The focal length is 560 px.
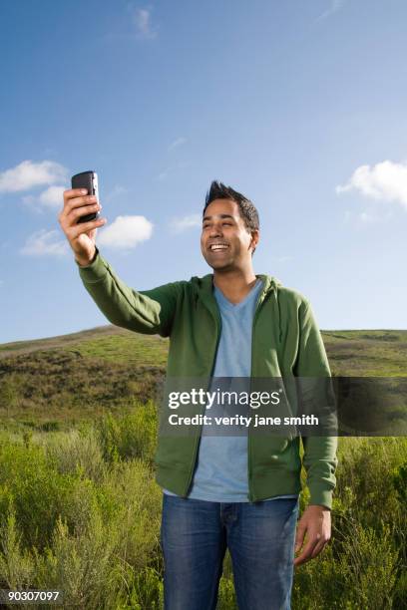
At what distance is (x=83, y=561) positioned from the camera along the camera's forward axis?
3887 millimetres

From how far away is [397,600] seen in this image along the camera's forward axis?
393cm

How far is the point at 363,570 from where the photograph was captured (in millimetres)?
3904

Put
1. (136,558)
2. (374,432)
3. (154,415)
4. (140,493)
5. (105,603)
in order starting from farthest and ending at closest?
(374,432), (154,415), (140,493), (136,558), (105,603)

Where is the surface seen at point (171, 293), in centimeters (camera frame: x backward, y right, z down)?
(-249, -14, -5)

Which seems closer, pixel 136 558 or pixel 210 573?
pixel 210 573

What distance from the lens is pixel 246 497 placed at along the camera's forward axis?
2.12 metres

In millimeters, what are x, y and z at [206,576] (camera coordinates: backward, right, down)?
(-2133, 13, 1027)

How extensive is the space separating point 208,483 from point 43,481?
351 centimetres

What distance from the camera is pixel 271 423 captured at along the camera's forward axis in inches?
89.1

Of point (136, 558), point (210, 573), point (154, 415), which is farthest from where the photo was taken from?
point (154, 415)

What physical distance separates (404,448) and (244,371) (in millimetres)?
5091

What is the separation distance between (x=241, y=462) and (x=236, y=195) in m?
1.17

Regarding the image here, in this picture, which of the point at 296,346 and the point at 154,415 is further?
the point at 154,415

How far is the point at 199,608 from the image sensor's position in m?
2.16

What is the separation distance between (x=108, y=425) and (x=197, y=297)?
631 cm

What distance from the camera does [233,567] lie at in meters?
2.20

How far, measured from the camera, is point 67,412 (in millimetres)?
26328

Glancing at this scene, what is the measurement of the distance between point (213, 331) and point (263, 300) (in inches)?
10.6

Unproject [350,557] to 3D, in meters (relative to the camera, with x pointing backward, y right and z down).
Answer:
(-4.38, 1.14, 1.96)

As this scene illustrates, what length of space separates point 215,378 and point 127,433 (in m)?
6.19

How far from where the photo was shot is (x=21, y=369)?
3394cm

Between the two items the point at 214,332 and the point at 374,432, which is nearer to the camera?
the point at 214,332
